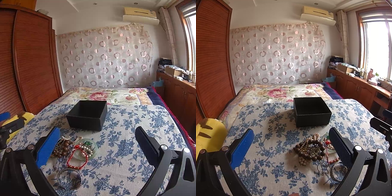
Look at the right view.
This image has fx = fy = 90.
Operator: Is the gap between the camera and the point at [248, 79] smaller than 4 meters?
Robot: yes
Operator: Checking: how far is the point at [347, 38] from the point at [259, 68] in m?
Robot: 2.27
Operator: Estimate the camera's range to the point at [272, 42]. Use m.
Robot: 1.80
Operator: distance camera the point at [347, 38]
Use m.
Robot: 1.63
